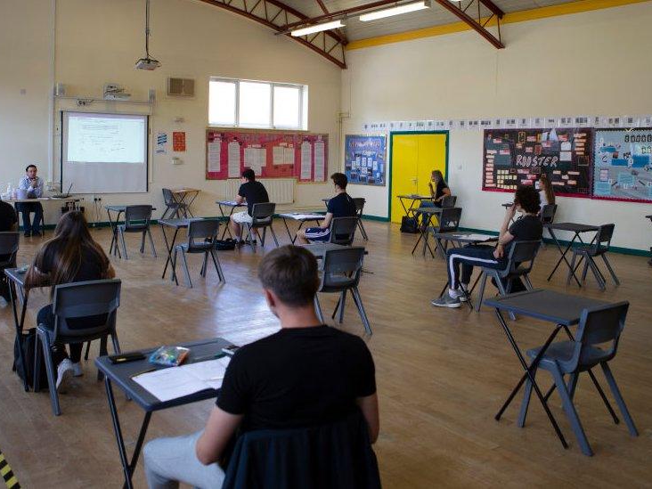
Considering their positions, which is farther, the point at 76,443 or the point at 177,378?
the point at 76,443

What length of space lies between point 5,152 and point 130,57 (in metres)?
2.85

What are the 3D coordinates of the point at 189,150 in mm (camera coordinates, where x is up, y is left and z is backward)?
(1854, 2711, -13948)

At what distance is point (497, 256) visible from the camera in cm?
638

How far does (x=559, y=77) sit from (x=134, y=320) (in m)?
8.46

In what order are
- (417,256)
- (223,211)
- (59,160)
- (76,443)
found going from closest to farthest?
1. (76,443)
2. (417,256)
3. (59,160)
4. (223,211)

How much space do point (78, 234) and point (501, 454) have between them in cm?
265

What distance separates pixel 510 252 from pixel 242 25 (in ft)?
32.3

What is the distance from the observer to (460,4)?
480 inches

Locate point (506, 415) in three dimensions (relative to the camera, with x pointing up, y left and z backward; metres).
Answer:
(-0.97, -1.02, -4.03)

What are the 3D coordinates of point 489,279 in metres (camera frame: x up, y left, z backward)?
(-0.41, -1.95, -8.46)

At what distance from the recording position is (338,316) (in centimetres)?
635

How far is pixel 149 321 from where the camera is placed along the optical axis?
601cm

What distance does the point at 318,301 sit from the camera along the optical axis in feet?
20.6

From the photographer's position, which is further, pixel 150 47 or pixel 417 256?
pixel 150 47

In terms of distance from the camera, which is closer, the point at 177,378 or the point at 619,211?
the point at 177,378

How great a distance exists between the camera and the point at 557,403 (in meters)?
4.22

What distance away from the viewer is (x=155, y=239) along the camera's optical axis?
11384 mm

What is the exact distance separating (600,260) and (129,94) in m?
8.59

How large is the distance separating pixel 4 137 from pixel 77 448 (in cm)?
965

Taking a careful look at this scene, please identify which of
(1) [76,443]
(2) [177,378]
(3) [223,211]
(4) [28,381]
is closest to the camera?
(2) [177,378]

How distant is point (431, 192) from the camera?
13.2 m

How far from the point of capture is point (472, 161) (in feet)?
43.2
